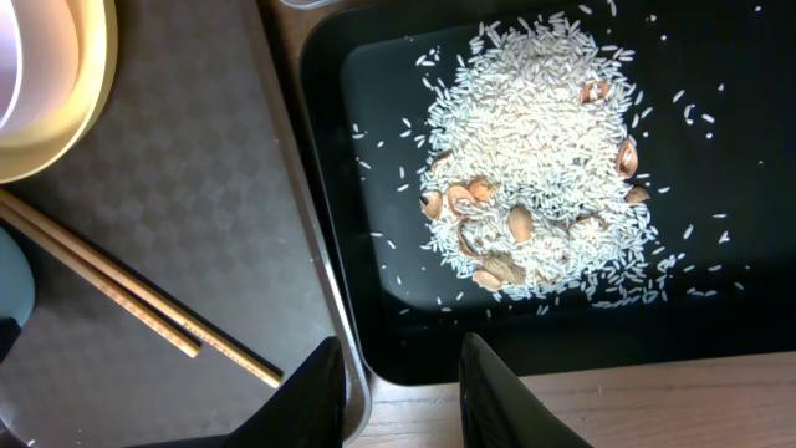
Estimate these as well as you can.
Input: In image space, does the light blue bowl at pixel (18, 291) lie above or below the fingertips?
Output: above
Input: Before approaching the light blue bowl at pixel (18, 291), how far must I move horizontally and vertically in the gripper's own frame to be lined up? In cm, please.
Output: left: 23.4 cm; down: 7.1 cm
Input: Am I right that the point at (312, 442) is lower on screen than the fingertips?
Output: yes
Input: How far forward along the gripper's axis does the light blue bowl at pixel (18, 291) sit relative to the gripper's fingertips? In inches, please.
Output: roughly 5.3 in
